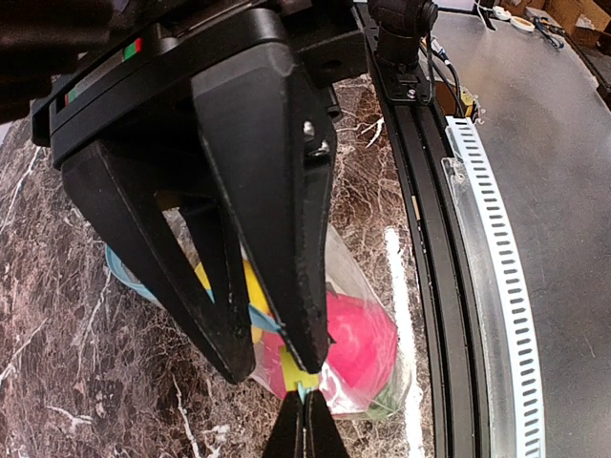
What is the distance between the camera and point (466,433)? 0.237 meters.
Figure out whether point (509,77) or point (272,171) is nearer the camera. Point (272,171).
what is distance of point (385,273) to the camera 0.311 meters.
